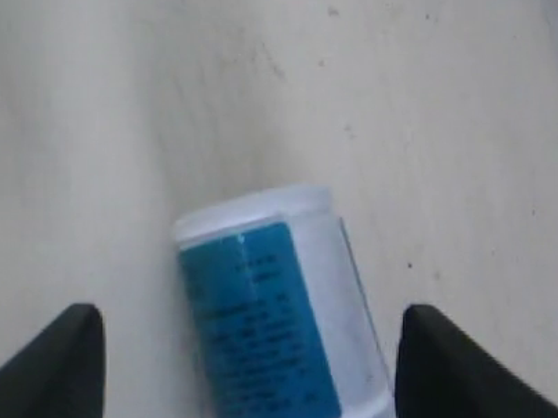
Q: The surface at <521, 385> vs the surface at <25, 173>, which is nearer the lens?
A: The surface at <521, 385> is nearer the lens.
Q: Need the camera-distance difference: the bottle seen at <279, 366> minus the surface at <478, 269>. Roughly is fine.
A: About -63 millimetres.
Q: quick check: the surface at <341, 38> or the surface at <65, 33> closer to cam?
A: The surface at <65, 33> is closest.
